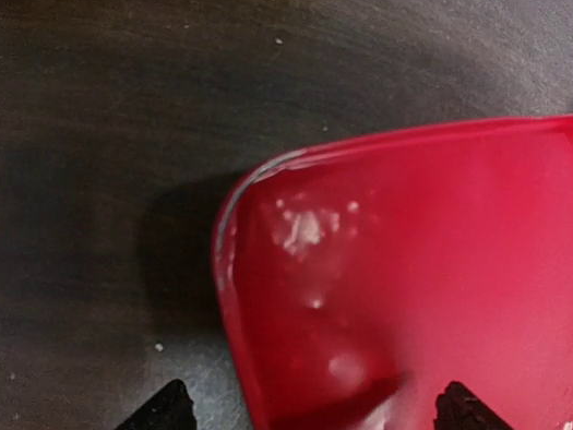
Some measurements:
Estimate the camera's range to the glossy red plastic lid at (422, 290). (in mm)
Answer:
113 millimetres
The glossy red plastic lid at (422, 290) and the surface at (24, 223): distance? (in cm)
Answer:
15.1 centimetres
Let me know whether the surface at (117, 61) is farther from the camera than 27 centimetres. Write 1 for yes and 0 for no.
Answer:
0
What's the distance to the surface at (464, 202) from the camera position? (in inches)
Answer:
4.6 inches
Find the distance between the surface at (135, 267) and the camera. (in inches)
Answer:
5.3 inches
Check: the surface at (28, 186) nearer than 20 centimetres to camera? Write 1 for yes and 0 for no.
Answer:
1
